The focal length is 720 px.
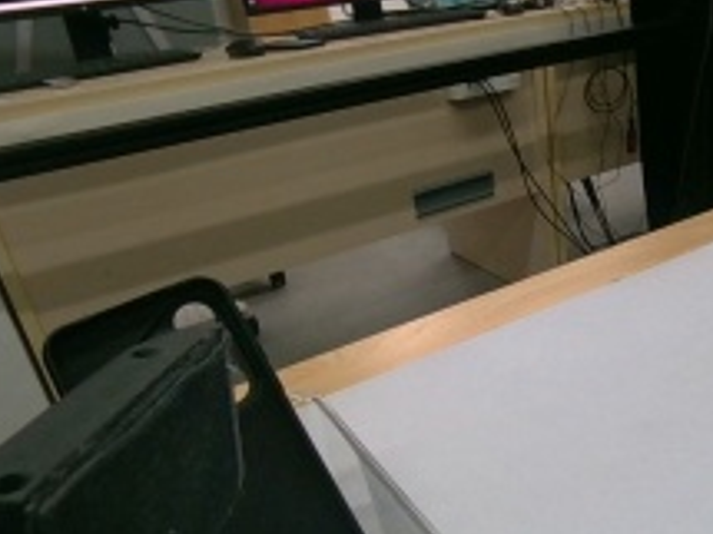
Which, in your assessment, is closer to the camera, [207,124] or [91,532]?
[91,532]

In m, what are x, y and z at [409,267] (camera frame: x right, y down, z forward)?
(0.176, 0.001, 2.306)

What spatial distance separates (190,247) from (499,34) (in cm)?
77.7

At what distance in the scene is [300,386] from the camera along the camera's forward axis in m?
0.530

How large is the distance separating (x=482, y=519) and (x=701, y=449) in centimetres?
12.1

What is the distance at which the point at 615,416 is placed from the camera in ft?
1.263

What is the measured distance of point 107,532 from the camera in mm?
68

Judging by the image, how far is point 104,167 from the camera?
4.519 ft

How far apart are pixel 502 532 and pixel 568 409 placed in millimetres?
104

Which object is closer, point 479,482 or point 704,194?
point 479,482

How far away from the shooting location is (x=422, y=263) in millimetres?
2306

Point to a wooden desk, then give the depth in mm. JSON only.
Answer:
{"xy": [286, 160], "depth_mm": 1488}

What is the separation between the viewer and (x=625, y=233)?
6.822 ft

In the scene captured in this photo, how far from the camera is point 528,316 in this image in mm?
517

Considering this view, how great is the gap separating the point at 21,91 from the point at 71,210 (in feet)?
0.791

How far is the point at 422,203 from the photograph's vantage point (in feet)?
5.319

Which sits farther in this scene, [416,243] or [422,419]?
[416,243]

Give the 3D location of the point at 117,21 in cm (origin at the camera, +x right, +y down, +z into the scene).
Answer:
(-55.4, -58.3, 187.3)
